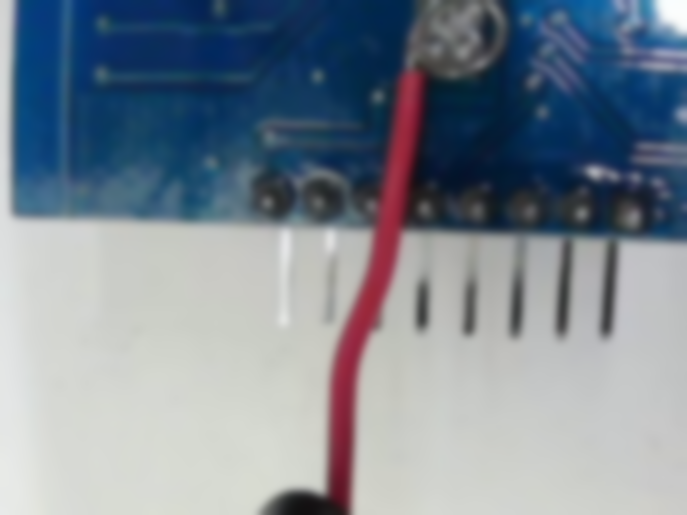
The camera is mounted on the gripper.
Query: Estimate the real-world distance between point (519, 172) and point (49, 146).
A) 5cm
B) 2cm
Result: A)
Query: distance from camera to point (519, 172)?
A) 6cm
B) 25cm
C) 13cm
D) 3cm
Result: C)
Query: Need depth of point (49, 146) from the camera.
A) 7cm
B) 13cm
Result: B)
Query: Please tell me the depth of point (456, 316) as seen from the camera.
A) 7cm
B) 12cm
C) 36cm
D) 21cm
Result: D)
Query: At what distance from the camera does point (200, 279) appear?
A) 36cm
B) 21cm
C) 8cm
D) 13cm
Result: B)
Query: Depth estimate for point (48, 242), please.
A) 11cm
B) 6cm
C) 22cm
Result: C)
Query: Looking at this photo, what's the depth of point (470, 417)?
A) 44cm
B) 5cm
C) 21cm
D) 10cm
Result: C)
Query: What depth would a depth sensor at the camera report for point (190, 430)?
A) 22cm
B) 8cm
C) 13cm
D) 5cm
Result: A)
